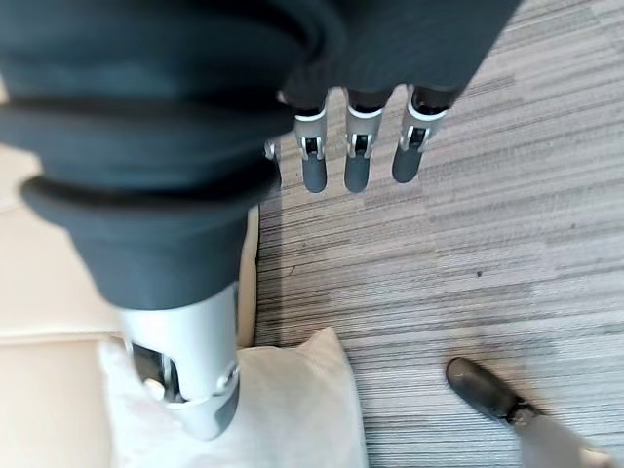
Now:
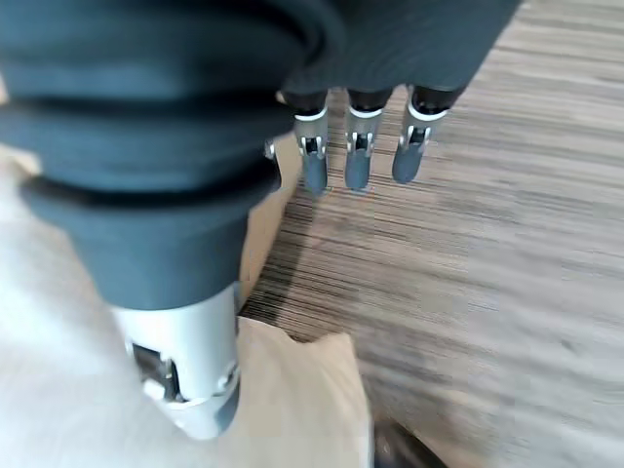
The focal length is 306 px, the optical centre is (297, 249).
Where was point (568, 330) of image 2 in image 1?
[456, 271]
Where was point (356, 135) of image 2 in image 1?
on the gripper
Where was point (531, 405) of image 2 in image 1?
[444, 334]
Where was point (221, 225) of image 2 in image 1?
on the gripper
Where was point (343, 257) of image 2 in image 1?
[294, 280]
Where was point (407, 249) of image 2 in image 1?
[334, 256]
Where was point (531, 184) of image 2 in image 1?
hidden
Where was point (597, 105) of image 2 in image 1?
hidden
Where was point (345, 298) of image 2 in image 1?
[305, 310]
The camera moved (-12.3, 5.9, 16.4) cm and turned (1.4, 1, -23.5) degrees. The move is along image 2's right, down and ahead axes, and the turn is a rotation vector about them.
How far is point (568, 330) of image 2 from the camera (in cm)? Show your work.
In image 1: (456, 271)
Lens distortion: small
Without the rotation = (456, 271) rotated by (-1.4, -1, 23.5) degrees = (427, 338)
Disparity in x = 427 - 568 = -141 px
Pixels from centre = 427 - 297 = 130 px
Depth = (focal length × move right - pixels from centre × move ahead) / disparity = (306 × (-12.3) - 130 × 16.4) / (-141) = (-3763.8 - 2132) / (-141) = -5895.8 / (-141) = 41.8 cm
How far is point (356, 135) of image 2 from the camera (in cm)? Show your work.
In image 1: it moves with the camera, so can't triangulate
Depth ≈ 14.7 cm
